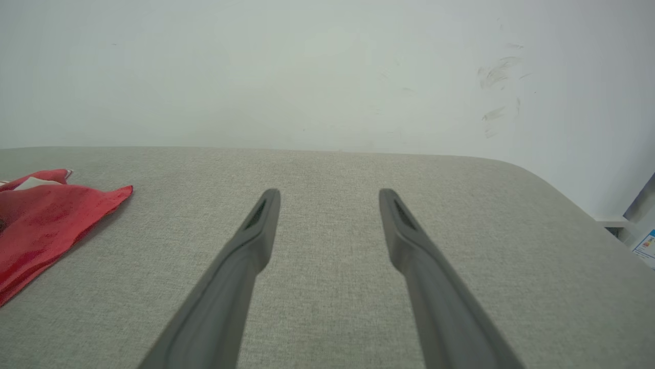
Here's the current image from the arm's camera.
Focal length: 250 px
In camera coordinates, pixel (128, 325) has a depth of 17.2 cm.
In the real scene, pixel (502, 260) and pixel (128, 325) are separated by 31.5 cm, point to point.
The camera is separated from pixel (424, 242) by 8.0 cm.
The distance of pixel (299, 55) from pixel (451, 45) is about 31.2 cm.
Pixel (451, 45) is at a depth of 50.2 cm.
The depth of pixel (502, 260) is 23.3 cm.
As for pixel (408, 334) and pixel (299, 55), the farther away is pixel (299, 55).
